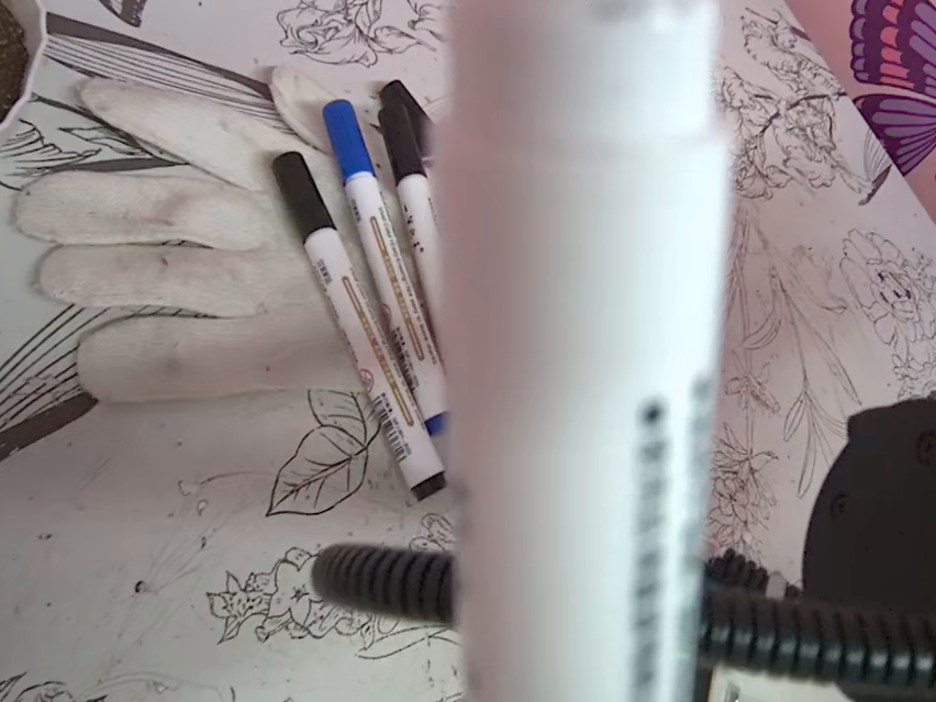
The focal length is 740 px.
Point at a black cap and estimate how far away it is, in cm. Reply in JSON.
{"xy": [292, 175], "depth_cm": 29.1}
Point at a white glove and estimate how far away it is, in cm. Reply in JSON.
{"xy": [264, 344], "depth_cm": 26.6}
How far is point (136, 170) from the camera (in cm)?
27.5
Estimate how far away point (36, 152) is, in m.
0.260
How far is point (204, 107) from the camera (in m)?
0.292
